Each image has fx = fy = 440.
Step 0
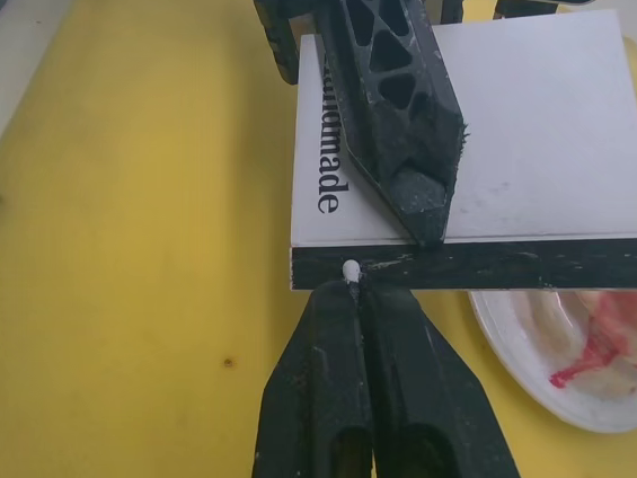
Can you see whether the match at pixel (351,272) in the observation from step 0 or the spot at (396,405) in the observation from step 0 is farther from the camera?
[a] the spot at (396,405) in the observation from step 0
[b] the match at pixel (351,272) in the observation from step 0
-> b
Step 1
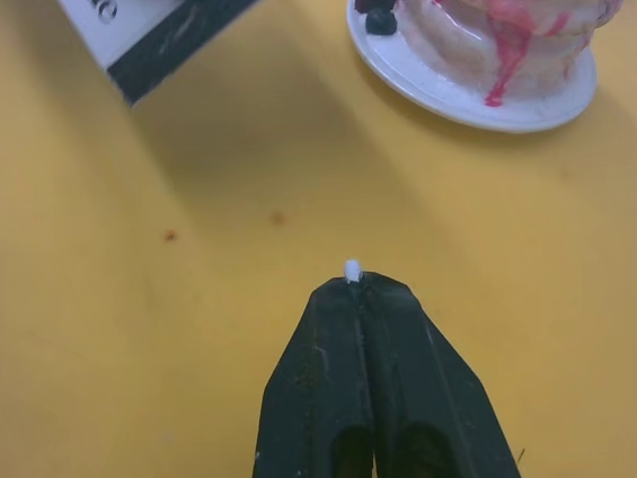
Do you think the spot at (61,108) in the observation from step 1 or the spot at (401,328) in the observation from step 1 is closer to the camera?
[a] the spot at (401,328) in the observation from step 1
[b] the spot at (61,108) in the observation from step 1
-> a
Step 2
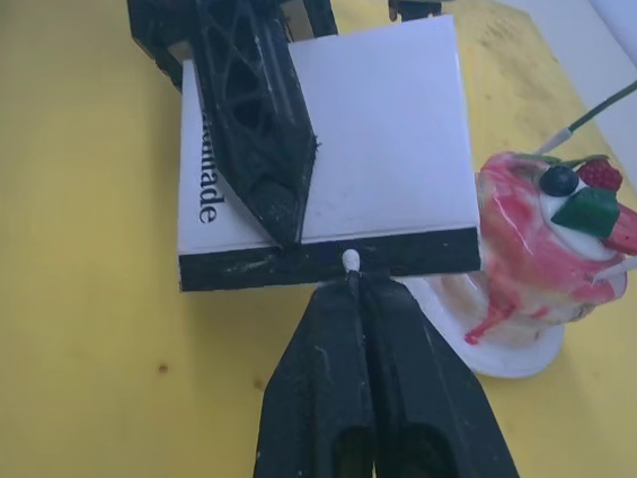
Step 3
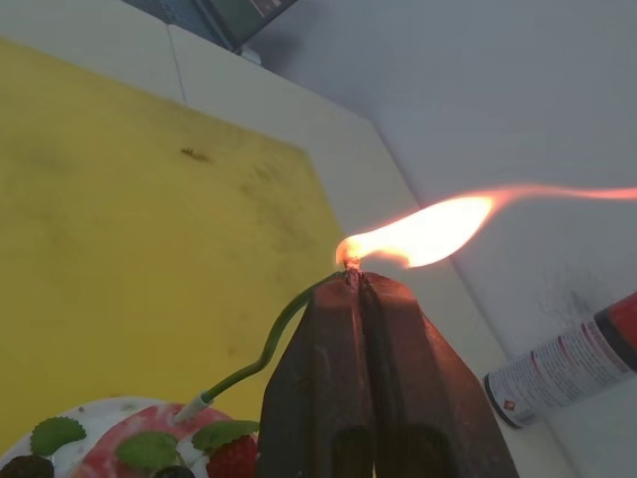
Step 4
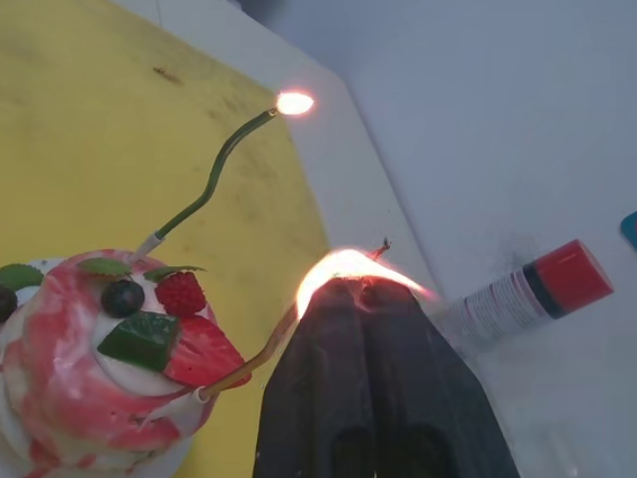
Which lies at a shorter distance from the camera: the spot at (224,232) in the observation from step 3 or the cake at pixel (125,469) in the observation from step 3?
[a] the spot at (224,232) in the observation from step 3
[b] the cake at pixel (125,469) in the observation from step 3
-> b
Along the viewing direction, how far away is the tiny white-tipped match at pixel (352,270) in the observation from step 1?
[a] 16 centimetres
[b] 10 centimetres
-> b
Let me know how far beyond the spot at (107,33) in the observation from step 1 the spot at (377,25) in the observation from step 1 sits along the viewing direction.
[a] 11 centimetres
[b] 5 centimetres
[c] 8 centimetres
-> c
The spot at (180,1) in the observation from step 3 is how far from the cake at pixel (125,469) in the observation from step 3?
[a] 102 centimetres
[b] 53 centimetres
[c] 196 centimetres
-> a
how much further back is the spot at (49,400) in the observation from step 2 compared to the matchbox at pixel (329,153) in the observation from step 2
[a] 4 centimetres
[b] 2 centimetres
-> b
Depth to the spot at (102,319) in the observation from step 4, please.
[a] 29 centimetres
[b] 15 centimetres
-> b
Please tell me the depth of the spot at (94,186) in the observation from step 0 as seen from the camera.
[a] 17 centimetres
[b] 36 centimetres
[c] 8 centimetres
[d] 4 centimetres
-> a
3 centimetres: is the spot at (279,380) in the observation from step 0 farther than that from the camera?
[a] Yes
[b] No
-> a
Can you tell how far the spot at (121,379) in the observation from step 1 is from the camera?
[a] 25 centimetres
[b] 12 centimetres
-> b
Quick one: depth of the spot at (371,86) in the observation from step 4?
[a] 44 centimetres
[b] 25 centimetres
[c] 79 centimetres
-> c
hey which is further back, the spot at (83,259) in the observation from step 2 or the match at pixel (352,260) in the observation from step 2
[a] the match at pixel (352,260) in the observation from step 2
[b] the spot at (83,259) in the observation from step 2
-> b
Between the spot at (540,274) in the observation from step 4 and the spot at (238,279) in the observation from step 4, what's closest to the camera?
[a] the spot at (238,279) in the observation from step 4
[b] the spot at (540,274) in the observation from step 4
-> a
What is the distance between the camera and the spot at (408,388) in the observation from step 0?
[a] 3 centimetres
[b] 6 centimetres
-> b
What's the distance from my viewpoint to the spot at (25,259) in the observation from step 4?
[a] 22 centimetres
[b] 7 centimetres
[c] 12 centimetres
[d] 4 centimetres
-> a
